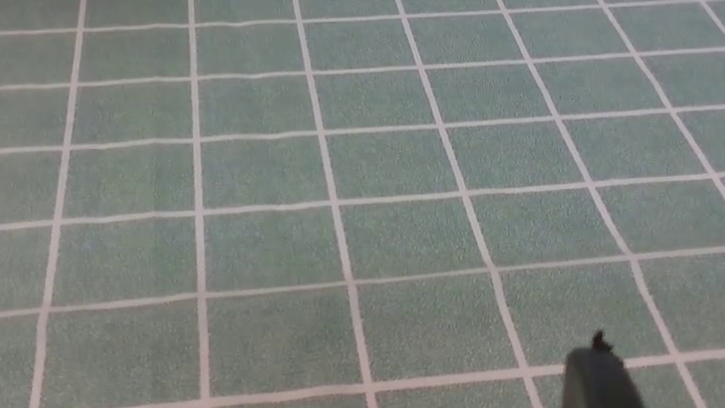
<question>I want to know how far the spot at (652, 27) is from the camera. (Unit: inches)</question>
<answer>16.6 in.</answer>
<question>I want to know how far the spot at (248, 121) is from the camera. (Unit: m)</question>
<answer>0.355 m.</answer>
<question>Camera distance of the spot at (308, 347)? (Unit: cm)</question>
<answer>27.9 cm.</answer>
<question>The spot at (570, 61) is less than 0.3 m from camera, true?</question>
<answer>No.</answer>
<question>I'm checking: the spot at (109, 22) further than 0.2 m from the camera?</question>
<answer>Yes.</answer>
